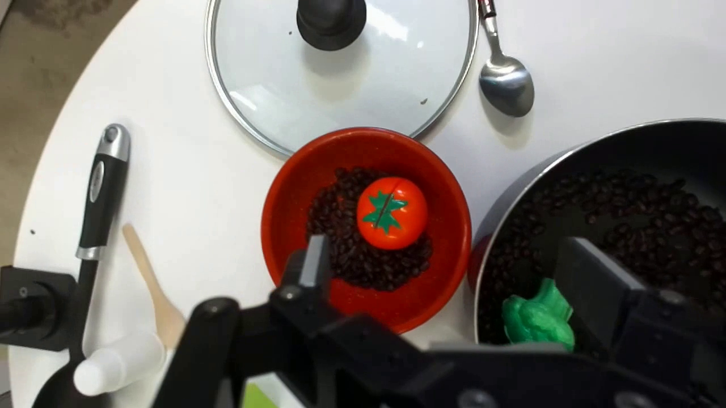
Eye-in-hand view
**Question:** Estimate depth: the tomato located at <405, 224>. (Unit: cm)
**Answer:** 32.2

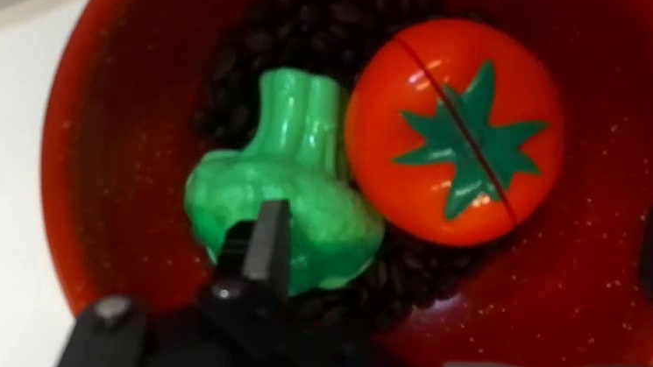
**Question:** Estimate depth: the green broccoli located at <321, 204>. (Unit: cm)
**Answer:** 17.3

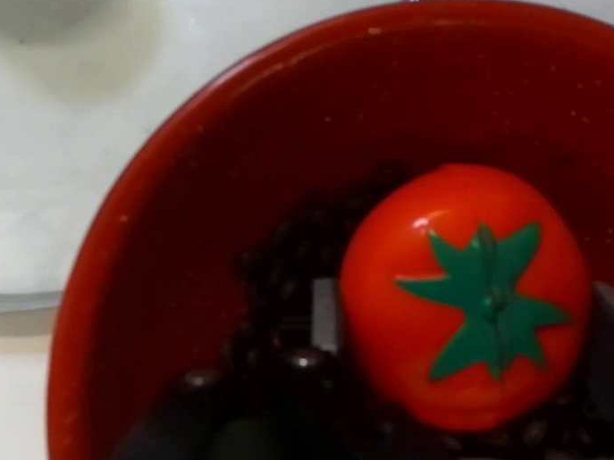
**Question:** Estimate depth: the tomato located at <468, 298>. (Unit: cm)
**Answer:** 13.6

